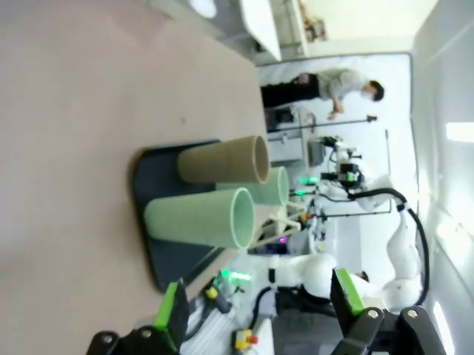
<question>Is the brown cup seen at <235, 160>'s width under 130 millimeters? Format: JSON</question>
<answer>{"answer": true}</answer>
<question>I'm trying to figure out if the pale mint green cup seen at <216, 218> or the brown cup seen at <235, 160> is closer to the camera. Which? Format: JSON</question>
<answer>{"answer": "pale mint green cup"}</answer>
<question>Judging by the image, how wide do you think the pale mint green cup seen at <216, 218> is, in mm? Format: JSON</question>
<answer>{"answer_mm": 71}</answer>
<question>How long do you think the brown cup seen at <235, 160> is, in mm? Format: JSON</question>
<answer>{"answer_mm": 169}</answer>
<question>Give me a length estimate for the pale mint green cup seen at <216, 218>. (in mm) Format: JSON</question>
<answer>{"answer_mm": 174}</answer>
